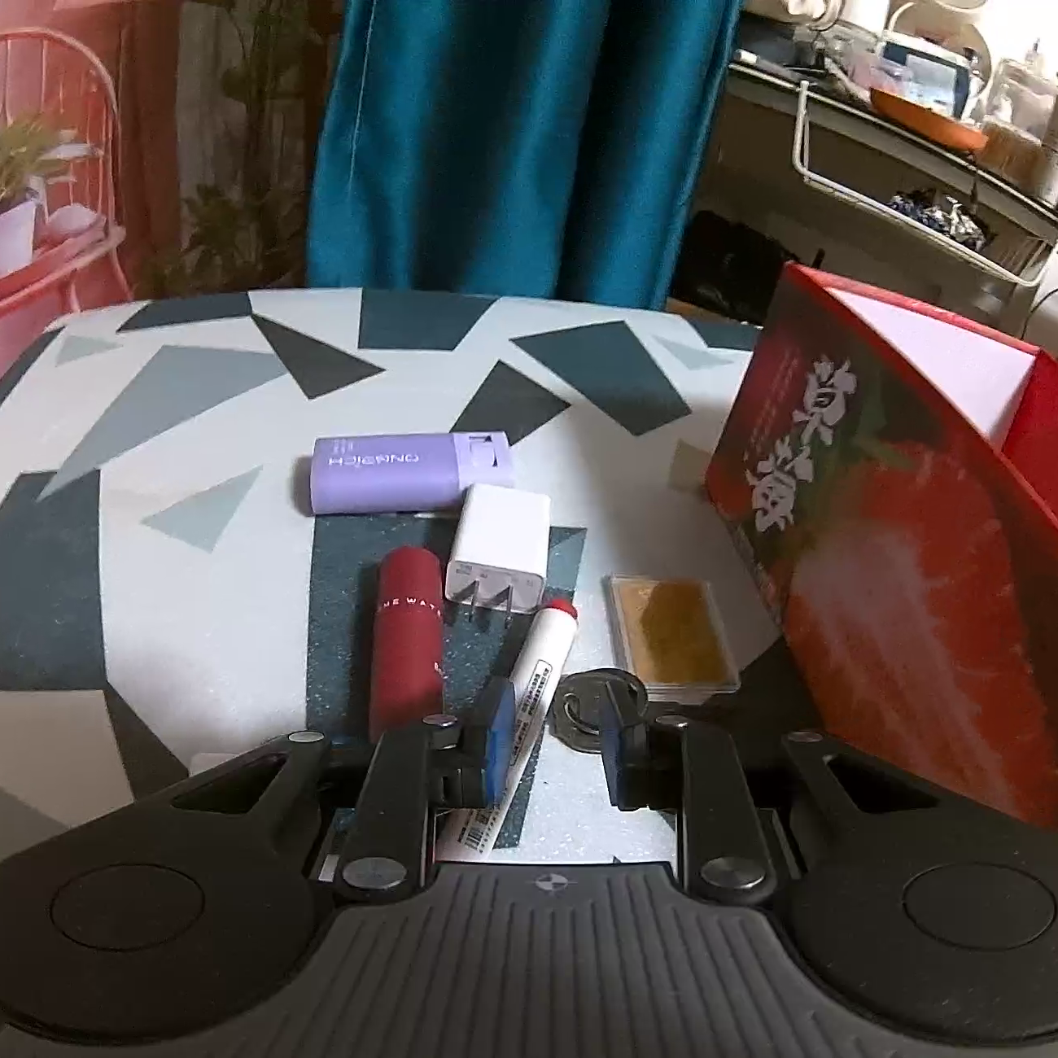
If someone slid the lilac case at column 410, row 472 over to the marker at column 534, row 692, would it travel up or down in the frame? Down
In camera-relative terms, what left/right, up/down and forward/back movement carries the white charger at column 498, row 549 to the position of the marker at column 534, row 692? 0.014 m to the right / 0.045 m down / 0.030 m back
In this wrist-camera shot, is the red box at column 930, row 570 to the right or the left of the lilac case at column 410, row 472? Right
